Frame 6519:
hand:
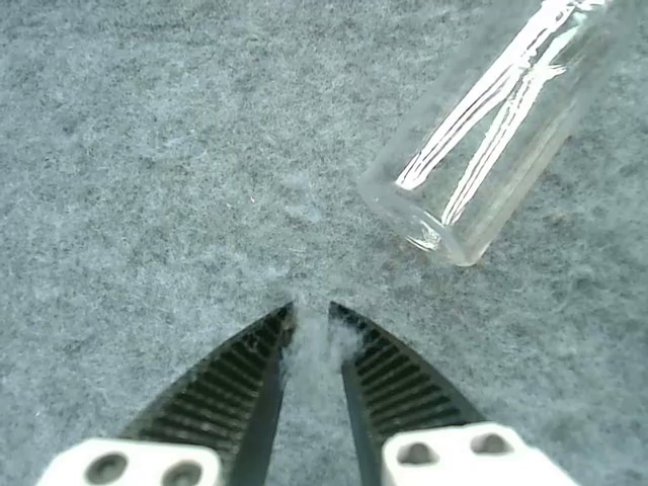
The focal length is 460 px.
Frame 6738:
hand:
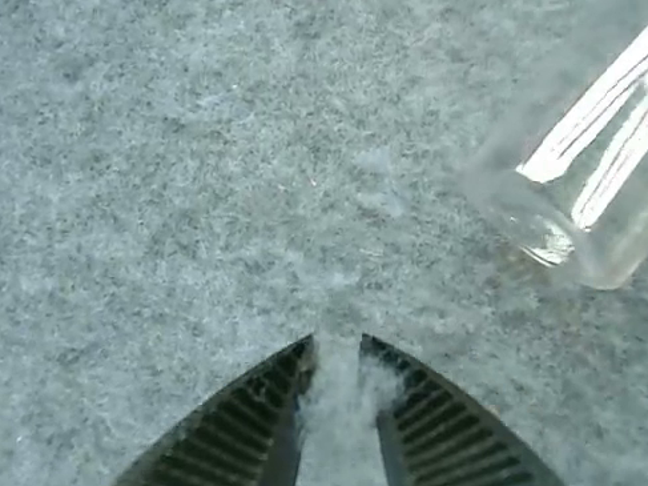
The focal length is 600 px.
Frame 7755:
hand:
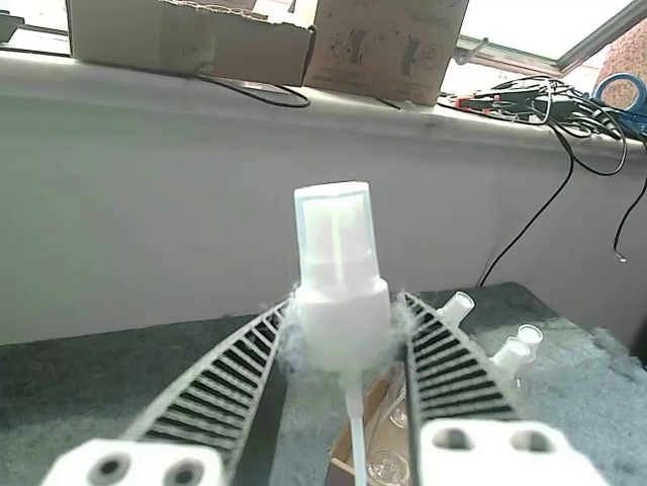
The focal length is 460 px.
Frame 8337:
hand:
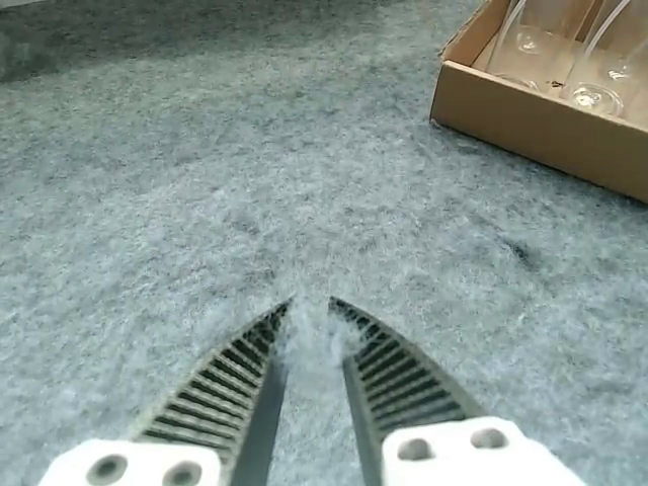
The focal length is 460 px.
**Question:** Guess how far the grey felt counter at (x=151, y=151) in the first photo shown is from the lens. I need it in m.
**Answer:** About 0.181 metres.

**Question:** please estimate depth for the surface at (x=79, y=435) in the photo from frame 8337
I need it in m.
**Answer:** About 0.173 metres.

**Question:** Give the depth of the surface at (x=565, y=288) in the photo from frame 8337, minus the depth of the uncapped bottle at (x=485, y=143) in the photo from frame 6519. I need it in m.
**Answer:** 0.059 metres.

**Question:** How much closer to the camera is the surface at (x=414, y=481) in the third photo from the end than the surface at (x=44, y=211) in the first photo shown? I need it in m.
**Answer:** 0.094 metres.

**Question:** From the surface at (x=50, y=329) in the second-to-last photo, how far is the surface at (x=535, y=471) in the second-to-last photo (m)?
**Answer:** About 0.475 metres.

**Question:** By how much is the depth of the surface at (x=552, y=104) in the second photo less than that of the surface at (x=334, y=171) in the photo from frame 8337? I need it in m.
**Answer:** 0.099 metres.

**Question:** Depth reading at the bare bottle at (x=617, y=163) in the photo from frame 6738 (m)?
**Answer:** About 0.150 metres.

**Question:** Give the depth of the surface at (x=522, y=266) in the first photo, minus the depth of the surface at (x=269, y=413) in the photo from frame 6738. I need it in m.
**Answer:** 0.038 metres.

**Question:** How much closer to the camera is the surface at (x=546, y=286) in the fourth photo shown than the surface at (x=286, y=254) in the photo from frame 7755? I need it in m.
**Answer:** 0.314 metres.

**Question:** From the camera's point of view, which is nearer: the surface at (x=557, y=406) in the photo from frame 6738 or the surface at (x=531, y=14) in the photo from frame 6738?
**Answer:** The surface at (x=557, y=406) in the photo from frame 6738.

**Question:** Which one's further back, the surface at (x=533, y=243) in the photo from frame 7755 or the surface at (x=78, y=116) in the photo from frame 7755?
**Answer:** The surface at (x=533, y=243) in the photo from frame 7755.

